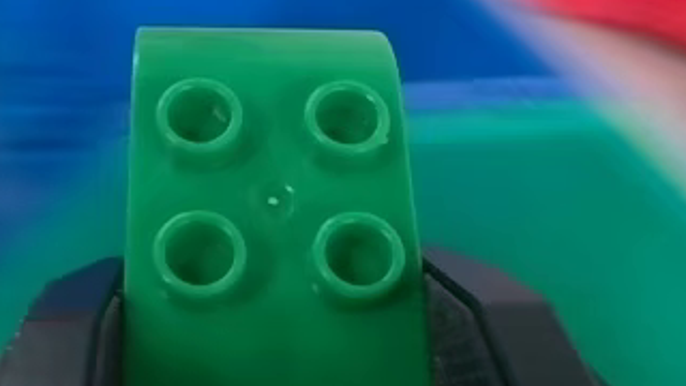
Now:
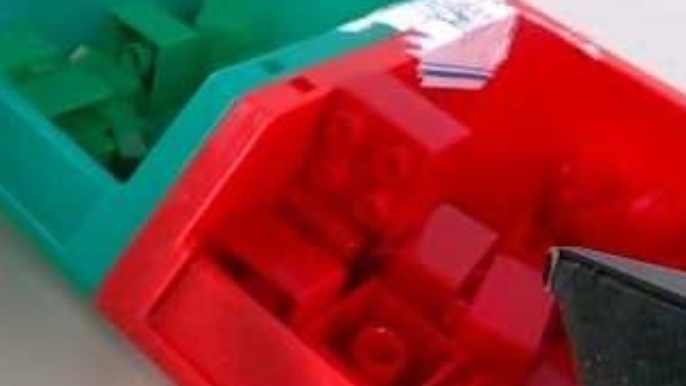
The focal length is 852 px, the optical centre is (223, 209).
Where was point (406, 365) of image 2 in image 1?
out of view
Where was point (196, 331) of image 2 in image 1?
out of view
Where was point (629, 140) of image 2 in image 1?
out of view
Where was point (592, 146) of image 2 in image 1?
out of view
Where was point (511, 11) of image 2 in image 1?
out of view
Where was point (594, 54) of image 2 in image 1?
out of view
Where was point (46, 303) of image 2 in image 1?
out of view
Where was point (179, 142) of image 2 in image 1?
out of view
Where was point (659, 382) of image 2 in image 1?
on the gripper
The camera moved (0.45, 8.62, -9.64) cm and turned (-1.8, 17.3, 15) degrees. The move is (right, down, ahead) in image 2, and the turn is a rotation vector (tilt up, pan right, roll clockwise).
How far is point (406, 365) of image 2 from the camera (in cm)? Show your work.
In image 1: out of view, so can't triangulate
Depth ≈ 21.9 cm
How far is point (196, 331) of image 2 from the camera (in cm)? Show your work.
In image 1: out of view, so can't triangulate
Depth ≈ 21.3 cm
